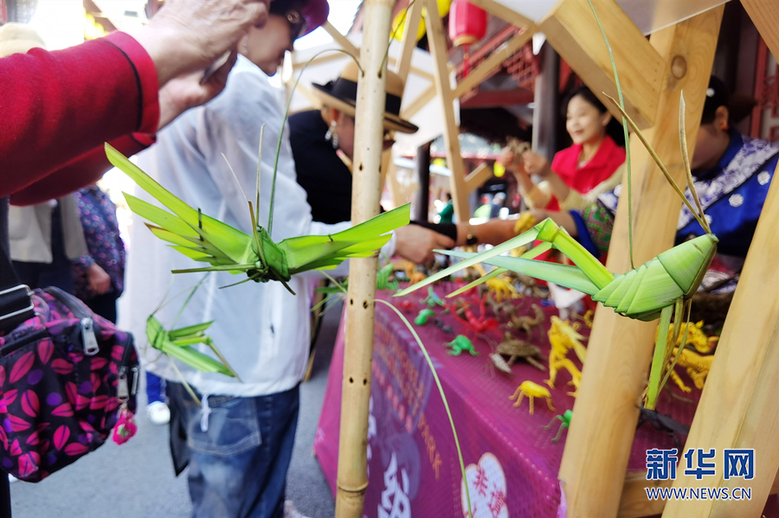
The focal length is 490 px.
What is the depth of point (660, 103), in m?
0.486
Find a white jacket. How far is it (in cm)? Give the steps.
Position in the image: (215, 191)
Edges: (231, 393), (239, 56)
Apparent span = sqrt((239 - 231)^2 + (393 - 56)^2) = 337 px
Real span: about 55.9 cm
Depth = focal length * real span / apparent span = 490 * 55.9 / 337 = 81.3 cm
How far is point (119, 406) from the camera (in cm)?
66.7
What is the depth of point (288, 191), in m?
0.741
